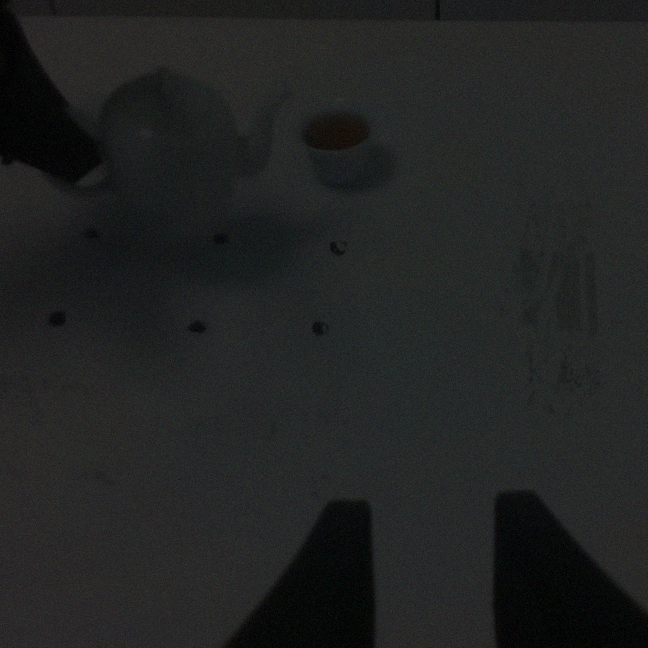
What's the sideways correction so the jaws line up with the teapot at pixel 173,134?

Approximately 117 millimetres to the left.

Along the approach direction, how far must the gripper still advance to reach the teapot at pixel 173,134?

Around 330 millimetres to go.

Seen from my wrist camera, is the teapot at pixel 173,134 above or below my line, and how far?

Offset is 6 millimetres up.

